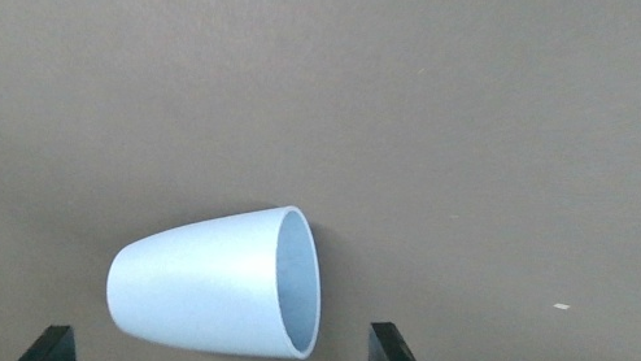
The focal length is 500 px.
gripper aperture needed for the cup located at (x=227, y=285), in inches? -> 2.7 in
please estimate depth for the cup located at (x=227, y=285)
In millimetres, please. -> 242 mm
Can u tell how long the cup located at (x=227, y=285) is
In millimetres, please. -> 117 mm
